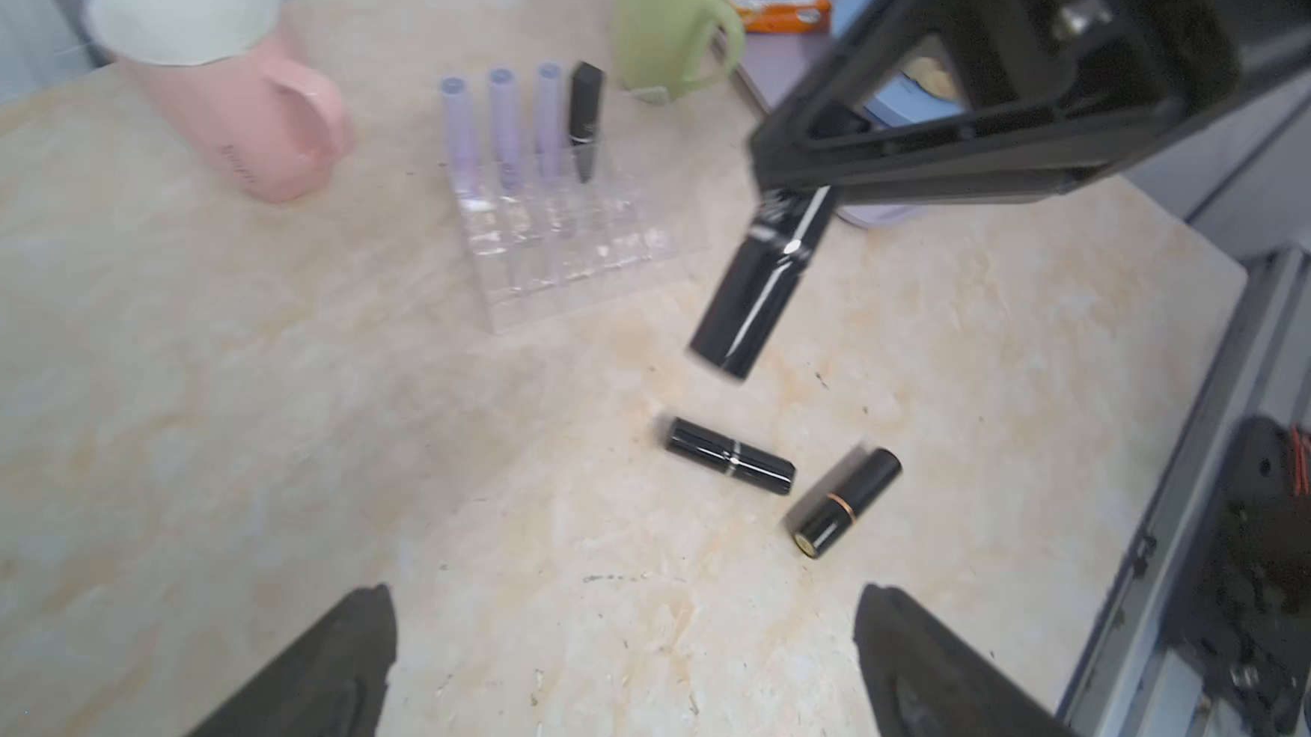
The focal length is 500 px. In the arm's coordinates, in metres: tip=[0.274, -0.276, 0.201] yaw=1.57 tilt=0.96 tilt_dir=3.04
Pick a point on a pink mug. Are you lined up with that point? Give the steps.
Pink mug: at (225, 75)
Going straight down, the gripper lands at: (558, 599)
Offset right in the picture ≈ -0.175 m
Offset up in the picture ≈ 0.210 m
Picture right, in the arm's axes = (cos(yaw), sin(yaw)) = (cos(1.57), sin(1.57)) = (0.001, 1.000)
Picture up, in the arm's axes = (-sin(yaw), cos(yaw)) = (-1.000, 0.001)
Move = offset right × picture right + offset up × picture up = -0.175 × (0.001, 1.000) + 0.210 × (-1.000, 0.001) = (-0.210, -0.175) m
Goal = tip + move = (0.274, -0.276) + (-0.210, -0.175) = (0.064, -0.451) m
Distance to move = √((-0.210)² + (-0.175)²) = 0.273 m
Lined up (within 0.02 m)? 0.273 ≥ 0.02, so no
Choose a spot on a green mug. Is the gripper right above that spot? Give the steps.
Green mug: at (667, 7)
Going straight down, the gripper lands at: (558, 599)
Offset right in the picture ≈ 0.054 m
Offset up in the picture ≈ 0.329 m
Picture right, in the arm's axes = (cos(yaw), sin(yaw)) = (cos(1.57), sin(1.57)) = (0.001, 1.000)
Picture up, in the arm's axes = (-sin(yaw), cos(yaw)) = (-1.000, 0.001)
Move = offset right × picture right + offset up × picture up = 0.054 × (0.001, 1.000) + 0.329 × (-1.000, 0.001) = (-0.329, 0.054) m
Goal = tip + move = (0.274, -0.276) + (-0.329, 0.054) = (-0.055, -0.222) m
Distance to move = √((-0.329)² + 0.054²) = 0.333 m
Lined up (within 0.02 m)? 0.333 ≥ 0.02, so no
